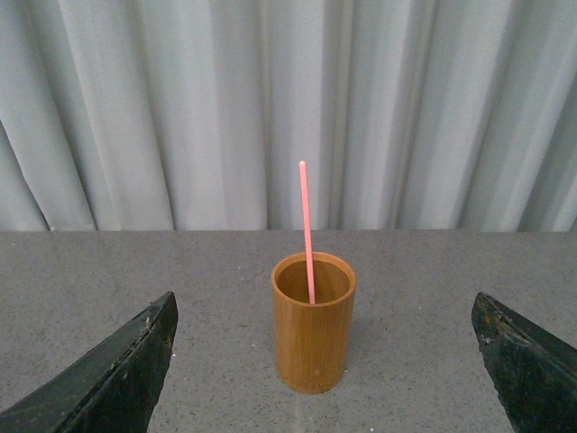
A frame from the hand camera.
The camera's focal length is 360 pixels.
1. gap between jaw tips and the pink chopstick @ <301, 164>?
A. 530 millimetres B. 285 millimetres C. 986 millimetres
B. 285 millimetres
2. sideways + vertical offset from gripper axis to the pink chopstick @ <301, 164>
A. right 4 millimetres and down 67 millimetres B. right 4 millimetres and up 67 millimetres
A. right 4 millimetres and down 67 millimetres
